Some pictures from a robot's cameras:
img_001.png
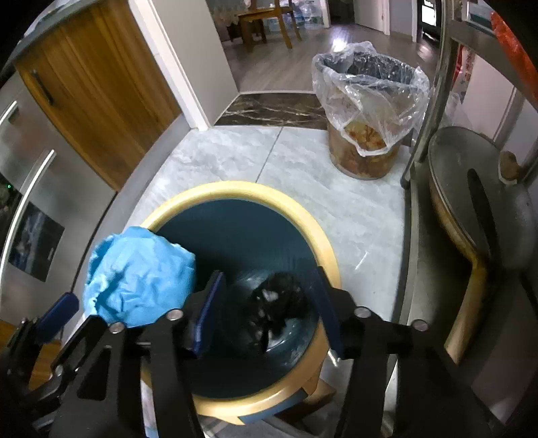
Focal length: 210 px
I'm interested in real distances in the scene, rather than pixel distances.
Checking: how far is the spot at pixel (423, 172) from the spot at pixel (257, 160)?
about 18.9 in
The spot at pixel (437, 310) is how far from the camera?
about 9.4 in
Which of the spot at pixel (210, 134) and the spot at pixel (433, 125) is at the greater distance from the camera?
the spot at pixel (210, 134)
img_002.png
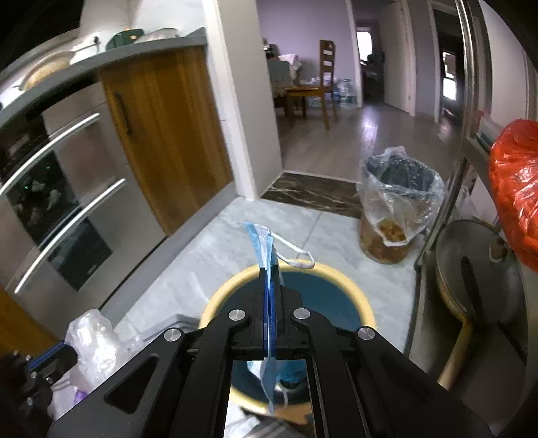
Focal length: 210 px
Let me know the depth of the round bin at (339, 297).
about 12.9 in
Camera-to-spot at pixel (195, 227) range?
about 33.1 in
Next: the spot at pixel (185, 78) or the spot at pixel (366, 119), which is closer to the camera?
the spot at pixel (185, 78)
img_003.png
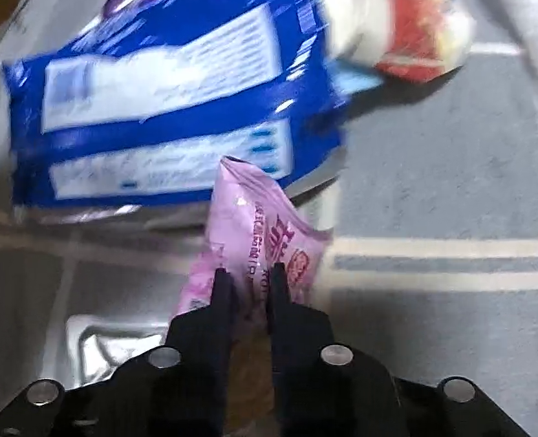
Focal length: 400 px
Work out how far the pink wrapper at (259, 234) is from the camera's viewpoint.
about 4.9 in
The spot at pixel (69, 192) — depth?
about 6.6 in
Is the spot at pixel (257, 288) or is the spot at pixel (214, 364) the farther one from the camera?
the spot at pixel (257, 288)
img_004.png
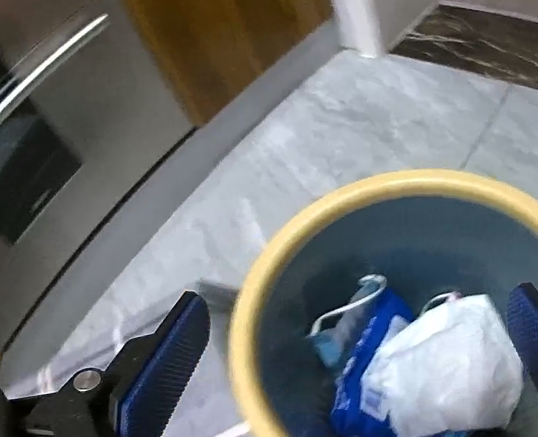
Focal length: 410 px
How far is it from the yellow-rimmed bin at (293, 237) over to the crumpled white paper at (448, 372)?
about 7.5 in
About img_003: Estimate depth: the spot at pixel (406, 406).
about 2.8 in
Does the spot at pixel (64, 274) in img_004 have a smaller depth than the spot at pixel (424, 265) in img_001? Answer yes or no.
no
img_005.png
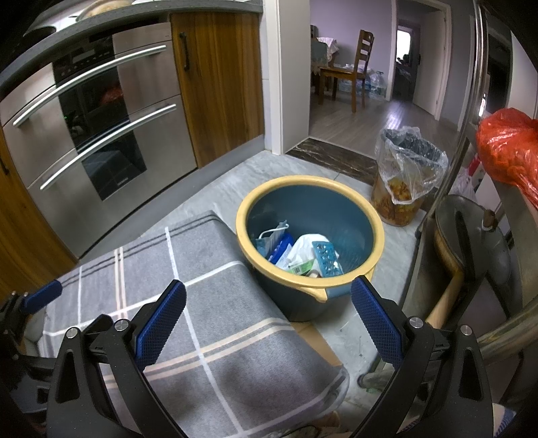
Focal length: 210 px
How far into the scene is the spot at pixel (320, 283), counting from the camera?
about 10.2 in
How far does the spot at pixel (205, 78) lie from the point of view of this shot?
about 23.7 in
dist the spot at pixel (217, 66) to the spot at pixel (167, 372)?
about 35.4 in
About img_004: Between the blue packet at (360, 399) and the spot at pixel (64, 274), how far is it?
about 22.4 in
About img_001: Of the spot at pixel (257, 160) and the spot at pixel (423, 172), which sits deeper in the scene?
the spot at pixel (257, 160)
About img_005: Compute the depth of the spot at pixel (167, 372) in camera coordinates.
about 8.2 in
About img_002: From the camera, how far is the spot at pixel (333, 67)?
about 60.0 in
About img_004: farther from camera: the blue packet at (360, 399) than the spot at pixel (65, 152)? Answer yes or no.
no
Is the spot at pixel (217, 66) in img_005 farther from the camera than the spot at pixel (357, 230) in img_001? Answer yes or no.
yes
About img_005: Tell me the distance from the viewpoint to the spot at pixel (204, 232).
about 15.1 in
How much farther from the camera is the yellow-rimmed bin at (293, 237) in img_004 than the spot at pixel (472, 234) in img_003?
6.2 in
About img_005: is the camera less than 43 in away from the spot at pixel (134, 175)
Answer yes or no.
yes
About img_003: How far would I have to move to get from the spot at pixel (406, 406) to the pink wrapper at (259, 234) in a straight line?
about 2.8 in
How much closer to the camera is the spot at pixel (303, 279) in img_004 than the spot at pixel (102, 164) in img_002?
3.6 in
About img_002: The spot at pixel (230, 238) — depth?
about 32.4 in
